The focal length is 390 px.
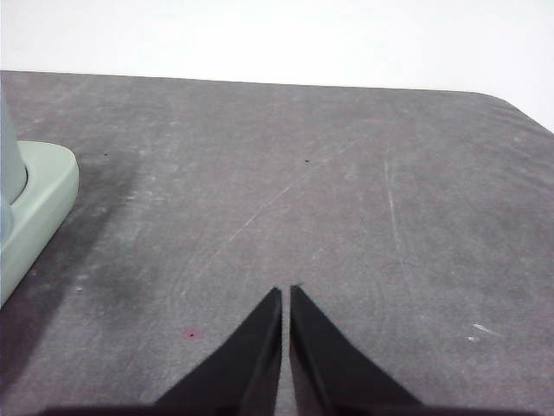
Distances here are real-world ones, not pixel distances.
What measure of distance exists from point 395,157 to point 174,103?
0.33m

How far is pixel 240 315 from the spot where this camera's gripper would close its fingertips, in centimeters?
14.8

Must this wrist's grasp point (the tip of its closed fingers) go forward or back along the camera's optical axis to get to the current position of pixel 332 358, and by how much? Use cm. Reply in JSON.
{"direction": "back", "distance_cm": 4.3}

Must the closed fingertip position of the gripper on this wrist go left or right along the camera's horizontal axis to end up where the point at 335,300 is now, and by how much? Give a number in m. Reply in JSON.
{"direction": "right", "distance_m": 0.036}

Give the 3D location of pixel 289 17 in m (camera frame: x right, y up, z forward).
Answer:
(0.009, 0.308, 0.639)

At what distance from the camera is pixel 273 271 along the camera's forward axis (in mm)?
298

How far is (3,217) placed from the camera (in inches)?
7.29

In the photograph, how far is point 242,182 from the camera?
40.4 cm

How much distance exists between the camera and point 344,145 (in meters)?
0.50

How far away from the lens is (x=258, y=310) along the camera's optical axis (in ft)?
0.34

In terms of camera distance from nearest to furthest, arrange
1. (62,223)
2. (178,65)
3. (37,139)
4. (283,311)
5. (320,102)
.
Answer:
(283,311) < (62,223) < (37,139) < (320,102) < (178,65)

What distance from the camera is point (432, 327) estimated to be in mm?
266

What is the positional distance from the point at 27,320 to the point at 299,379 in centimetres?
21.9

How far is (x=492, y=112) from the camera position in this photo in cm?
64.2

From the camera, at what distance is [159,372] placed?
22.5cm

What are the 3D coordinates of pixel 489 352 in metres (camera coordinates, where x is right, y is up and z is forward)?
(0.132, -0.093, 0.252)

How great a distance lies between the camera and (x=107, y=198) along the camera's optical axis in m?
0.36

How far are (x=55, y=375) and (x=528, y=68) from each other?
0.81 m

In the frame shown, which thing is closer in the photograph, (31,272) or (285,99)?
(31,272)

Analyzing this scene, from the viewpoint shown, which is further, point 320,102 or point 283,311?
point 320,102

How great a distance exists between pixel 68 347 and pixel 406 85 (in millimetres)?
661

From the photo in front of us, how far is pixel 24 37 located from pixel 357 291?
2.212ft

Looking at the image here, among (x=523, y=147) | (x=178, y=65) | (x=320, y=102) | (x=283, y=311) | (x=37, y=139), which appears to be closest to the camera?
(x=283, y=311)

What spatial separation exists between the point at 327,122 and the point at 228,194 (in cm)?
23.5

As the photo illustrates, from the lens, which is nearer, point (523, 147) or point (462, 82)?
point (523, 147)

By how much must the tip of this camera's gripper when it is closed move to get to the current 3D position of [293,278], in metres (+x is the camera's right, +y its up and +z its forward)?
(0.006, -0.024, 0.170)

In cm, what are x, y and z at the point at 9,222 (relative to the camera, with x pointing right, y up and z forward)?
(-14.4, -0.8, 20.7)
